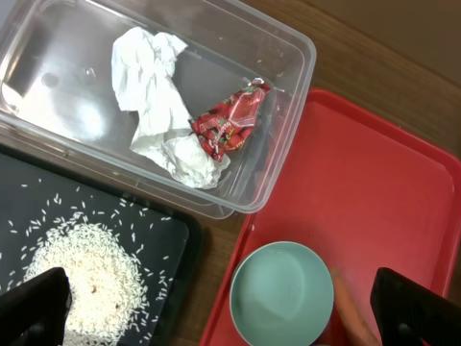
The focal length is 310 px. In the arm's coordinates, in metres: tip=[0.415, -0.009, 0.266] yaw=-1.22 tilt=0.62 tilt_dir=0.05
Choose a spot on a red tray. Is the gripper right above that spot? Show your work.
Red tray: pixel (371, 196)
Where the gripper would land: (172, 231)
Offset right in the picture ≈ 0.265 m
Offset up in the picture ≈ 0.048 m
Picture right, in the arm's axes = (cos(yaw), sin(yaw)) = (cos(-1.22), sin(-1.22)) = (0.344, -0.939)
Picture up, in the arm's axes = (-sin(yaw), cos(yaw)) = (0.939, 0.344)
Move = offset right × picture right + offset up × picture up = 0.265 × (0.344, -0.939) + 0.048 × (0.939, 0.344) = (0.136, -0.232) m
Target = tip + move = (0.415, -0.009) + (0.136, -0.232) = (0.551, -0.241) m
Distance to move = √(0.136² + (-0.232)²) = 0.269 m
Lined up (within 0.02 m)? 0.269 ≥ 0.02, so no
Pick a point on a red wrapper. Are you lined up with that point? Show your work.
Red wrapper: pixel (221, 128)
Where the gripper would land: (172, 231)
Offset right in the picture ≈ 0.050 m
Offset up in the picture ≈ 0.118 m
Picture right, in the arm's axes = (cos(yaw), sin(yaw)) = (cos(-1.22), sin(-1.22)) = (0.344, -0.939)
Picture up, in the arm's axes = (-sin(yaw), cos(yaw)) = (0.939, 0.344)
Move = offset right × picture right + offset up × picture up = 0.050 × (0.344, -0.939) + 0.118 × (0.939, 0.344) = (0.128, -0.006) m
Target = tip + move = (0.415, -0.009) + (0.128, -0.006) = (0.543, -0.015) m
Distance to move = √(0.128² + (-0.006)²) = 0.128 m
Lined up (within 0.02 m)? 0.128 ≥ 0.02, so no
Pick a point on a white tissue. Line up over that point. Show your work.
White tissue: pixel (144, 53)
Where the gripper would land: (172, 231)
Offset right in the picture ≈ -0.039 m
Offset up in the picture ≈ 0.191 m
Picture right, in the arm's axes = (cos(yaw), sin(yaw)) = (cos(-1.22), sin(-1.22)) = (0.344, -0.939)
Picture up, in the arm's axes = (-sin(yaw), cos(yaw)) = (0.939, 0.344)
Move = offset right × picture right + offset up × picture up = -0.039 × (0.344, -0.939) + 0.191 × (0.939, 0.344) = (0.166, 0.102) m
Target = tip + move = (0.415, -0.009) + (0.166, 0.102) = (0.581, 0.093) m
Distance to move = √(0.166² + 0.102²) = 0.195 m
Lined up before the move (within 0.02 m)? 0.195 ≥ 0.02, so no
